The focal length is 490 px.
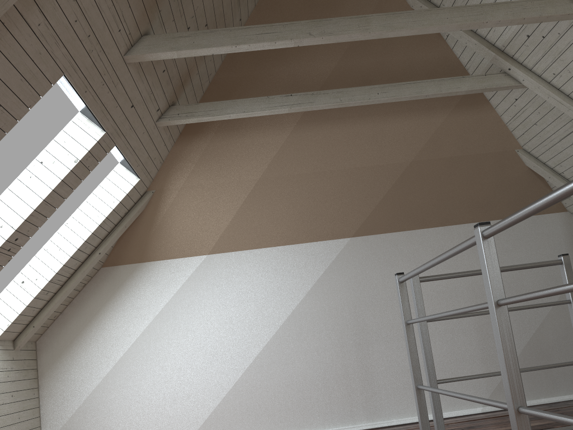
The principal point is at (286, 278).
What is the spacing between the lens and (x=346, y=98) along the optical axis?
2.72 metres

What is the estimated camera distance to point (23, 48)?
1.61 meters

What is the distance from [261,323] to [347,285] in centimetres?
65

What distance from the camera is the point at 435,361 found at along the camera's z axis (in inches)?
132

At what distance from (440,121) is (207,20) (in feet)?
5.16

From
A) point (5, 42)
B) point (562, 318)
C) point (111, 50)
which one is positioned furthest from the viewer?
point (562, 318)

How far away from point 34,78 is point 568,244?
3.43 m

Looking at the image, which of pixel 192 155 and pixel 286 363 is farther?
pixel 286 363

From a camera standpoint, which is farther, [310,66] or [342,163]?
[342,163]

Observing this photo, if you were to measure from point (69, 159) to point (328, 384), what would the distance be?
207cm

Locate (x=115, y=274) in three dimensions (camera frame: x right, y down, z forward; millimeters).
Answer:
(-1164, -34, 3350)

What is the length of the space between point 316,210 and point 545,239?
5.45 feet

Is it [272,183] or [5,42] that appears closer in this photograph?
[5,42]

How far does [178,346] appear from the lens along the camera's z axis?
330cm

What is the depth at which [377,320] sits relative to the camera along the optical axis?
337 centimetres

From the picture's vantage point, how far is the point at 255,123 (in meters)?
3.02

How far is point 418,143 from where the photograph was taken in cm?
319

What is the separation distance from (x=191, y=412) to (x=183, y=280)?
876mm

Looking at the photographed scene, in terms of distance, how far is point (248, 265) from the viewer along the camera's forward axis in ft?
11.1

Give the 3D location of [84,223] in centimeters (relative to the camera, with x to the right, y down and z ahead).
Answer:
(-119, -33, 290)

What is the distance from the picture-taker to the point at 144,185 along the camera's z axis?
305 cm

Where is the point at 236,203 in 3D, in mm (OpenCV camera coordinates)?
(-330, -497, 3245)

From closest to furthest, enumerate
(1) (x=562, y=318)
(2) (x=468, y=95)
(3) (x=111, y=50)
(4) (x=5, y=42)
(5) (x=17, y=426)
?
(4) (x=5, y=42), (3) (x=111, y=50), (5) (x=17, y=426), (2) (x=468, y=95), (1) (x=562, y=318)
